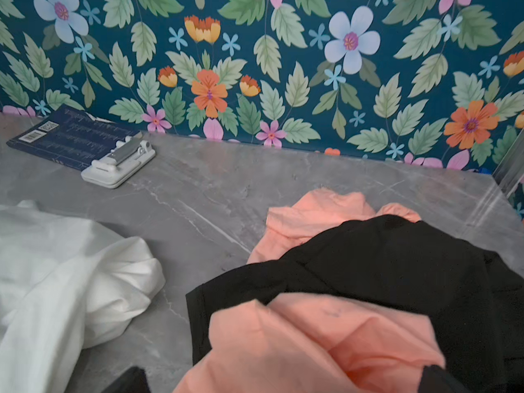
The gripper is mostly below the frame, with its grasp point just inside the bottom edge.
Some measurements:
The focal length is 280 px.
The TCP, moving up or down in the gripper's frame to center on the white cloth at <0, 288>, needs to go 8.1 cm down.
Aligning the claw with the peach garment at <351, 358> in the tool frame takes 5.4 cm to the right and 9.5 cm down.
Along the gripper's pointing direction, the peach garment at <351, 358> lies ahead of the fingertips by 8.2 cm.
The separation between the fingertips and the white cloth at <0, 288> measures 31.0 cm.
